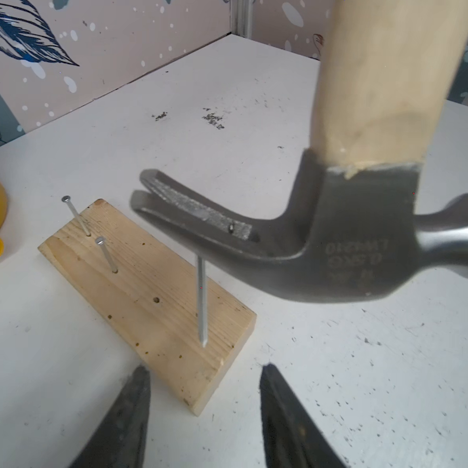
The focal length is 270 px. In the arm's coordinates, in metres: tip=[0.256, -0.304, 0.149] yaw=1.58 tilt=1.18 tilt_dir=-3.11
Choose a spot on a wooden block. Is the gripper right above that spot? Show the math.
Wooden block: at (143, 298)
Where the gripper would land: (215, 425)
Offset right in the image: about -0.056 m
Offset up in the image: about 0.078 m
Image right, in the arm's axes = (cos(yaw), sin(yaw)) = (cos(1.58), sin(1.58)) = (-0.009, 1.000)
Image up, in the arm's axes = (-sin(yaw), cos(yaw)) = (-1.000, -0.009)
Move = offset right * image right + offset up * image up = -0.056 * (-0.009, 1.000) + 0.078 * (-1.000, -0.009) = (-0.077, -0.057) m
Target = tip + move = (0.256, -0.304) + (-0.077, -0.057) = (0.179, -0.361) m
Distance to move = sqrt((-0.077)^2 + (-0.057)^2) = 0.096 m
Lined up (within 0.02 m)? 0.096 >= 0.02, so no
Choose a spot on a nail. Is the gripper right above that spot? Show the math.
Nail: at (103, 247)
Where the gripper would land: (215, 425)
Offset right in the image: about -0.092 m
Offset up in the image: about 0.116 m
Image right, in the arm's axes = (cos(yaw), sin(yaw)) = (cos(1.58), sin(1.58)) = (-0.009, 1.000)
Image up, in the arm's axes = (-sin(yaw), cos(yaw)) = (-1.000, -0.009)
Move = offset right * image right + offset up * image up = -0.092 * (-0.009, 1.000) + 0.116 * (-1.000, -0.009) = (-0.115, -0.093) m
Target = tip + move = (0.256, -0.304) + (-0.115, -0.093) = (0.141, -0.397) m
Distance to move = sqrt((-0.115)^2 + (-0.093)^2) = 0.148 m
Lined up (within 0.02 m)? 0.148 >= 0.02, so no
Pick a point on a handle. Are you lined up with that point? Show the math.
Handle: at (396, 36)
Where the gripper would land: (215, 425)
Offset right in the image: about 0.047 m
Offset up in the image: about 0.043 m
Image right, in the arm's axes = (cos(yaw), sin(yaw)) = (cos(1.58), sin(1.58)) = (-0.009, 1.000)
Image up, in the arm's axes = (-sin(yaw), cos(yaw)) = (-1.000, -0.009)
Move = offset right * image right + offset up * image up = 0.047 * (-0.009, 1.000) + 0.043 * (-1.000, -0.009) = (-0.043, 0.047) m
Target = tip + move = (0.256, -0.304) + (-0.043, 0.047) = (0.213, -0.257) m
Distance to move = sqrt((-0.043)^2 + 0.047^2) = 0.064 m
Lined up (within 0.02 m)? 0.064 >= 0.02, so no
